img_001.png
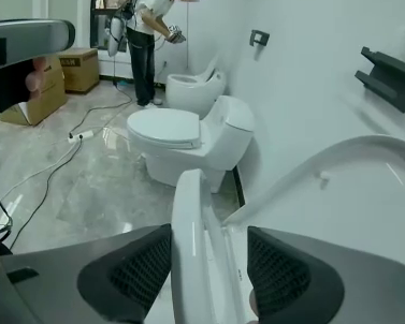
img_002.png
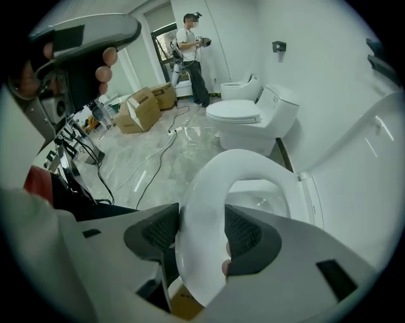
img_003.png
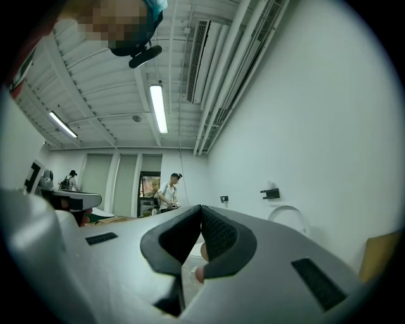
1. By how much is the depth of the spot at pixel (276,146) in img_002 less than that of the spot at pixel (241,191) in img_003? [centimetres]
35.7
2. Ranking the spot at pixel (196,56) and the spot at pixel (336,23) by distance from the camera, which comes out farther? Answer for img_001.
spot at pixel (196,56)
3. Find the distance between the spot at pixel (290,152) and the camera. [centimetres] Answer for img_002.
72.8
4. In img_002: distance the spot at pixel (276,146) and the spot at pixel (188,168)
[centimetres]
103.8
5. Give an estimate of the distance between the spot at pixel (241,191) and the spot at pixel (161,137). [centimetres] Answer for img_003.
248.6
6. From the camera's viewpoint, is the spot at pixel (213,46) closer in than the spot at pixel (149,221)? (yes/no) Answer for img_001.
no
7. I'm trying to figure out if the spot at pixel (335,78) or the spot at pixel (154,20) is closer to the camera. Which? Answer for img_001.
spot at pixel (335,78)
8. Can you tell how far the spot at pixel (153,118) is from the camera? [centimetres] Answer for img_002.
155.3
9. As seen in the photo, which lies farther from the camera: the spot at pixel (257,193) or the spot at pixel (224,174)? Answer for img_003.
spot at pixel (224,174)
